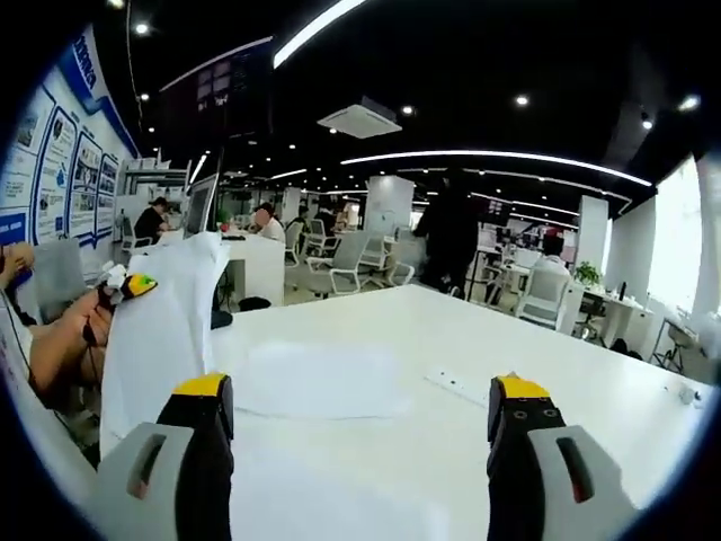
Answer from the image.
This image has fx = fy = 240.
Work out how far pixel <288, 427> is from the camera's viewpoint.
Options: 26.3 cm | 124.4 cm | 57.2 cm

26.3 cm

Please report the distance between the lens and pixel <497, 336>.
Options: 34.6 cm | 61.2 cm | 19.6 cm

61.2 cm

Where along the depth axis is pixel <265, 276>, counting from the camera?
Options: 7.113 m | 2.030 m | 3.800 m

2.030 m

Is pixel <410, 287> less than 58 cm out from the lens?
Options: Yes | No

No

